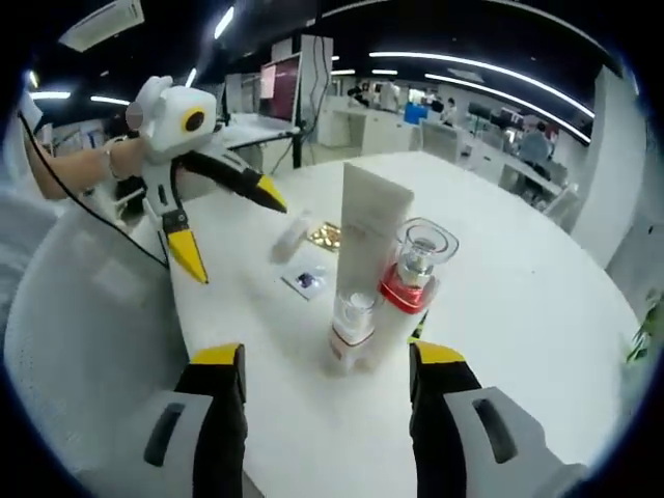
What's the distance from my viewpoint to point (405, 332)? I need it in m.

Approximately 0.154 meters.

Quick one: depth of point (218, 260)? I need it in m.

Roughly 0.338 meters from the viewpoint.

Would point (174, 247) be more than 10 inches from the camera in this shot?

no

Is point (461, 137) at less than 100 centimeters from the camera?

no

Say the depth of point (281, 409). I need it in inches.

Maybe 6.9 inches.

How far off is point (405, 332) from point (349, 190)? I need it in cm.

About 11.7 centimeters, straight-line.

